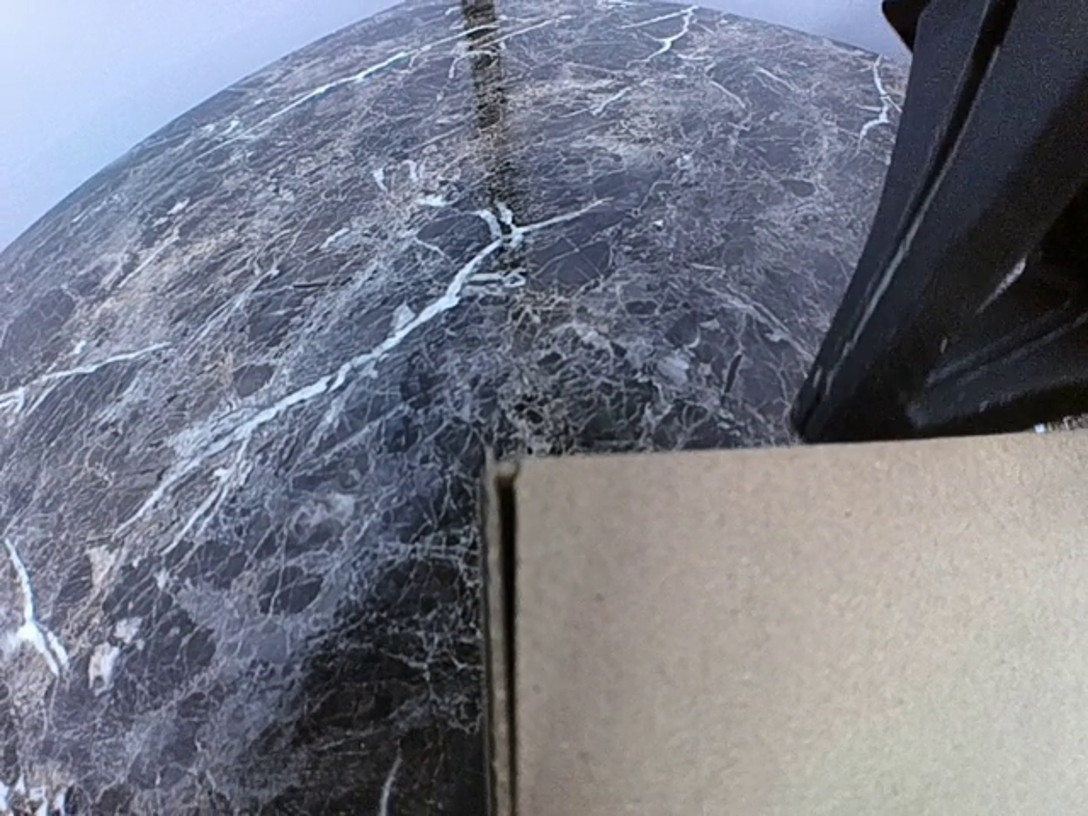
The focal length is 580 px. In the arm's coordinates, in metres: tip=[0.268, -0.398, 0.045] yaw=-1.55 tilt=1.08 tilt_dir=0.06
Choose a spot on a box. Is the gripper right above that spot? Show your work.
Box: at (837, 628)
Going straight down, the gripper lands at: (543, 719)
Error right in the picture ≈ 0.029 m
Error up in the picture ≈ -0.004 m
Picture right, in the arm's axes = (cos(yaw), sin(yaw)) = (cos(-1.55), sin(-1.55)) = (0.021, -1.000)
Picture up, in the arm's axes = (-sin(yaw), cos(yaw)) = (1.000, 0.021)
Move = error right × picture right + error up × picture up = 0.029 × (0.021, -1.000) + (-0.004) × (1.000, 0.021) = (-0.003, -0.029) m
Goal = tip + move = (0.268, -0.398) + (-0.003, -0.029) = (0.265, -0.427) m
Length of the move = √((-0.003)² + (-0.029)²) = 0.029 m
Lined up (within 0.02 m)? 0.029 ≥ 0.02, so no
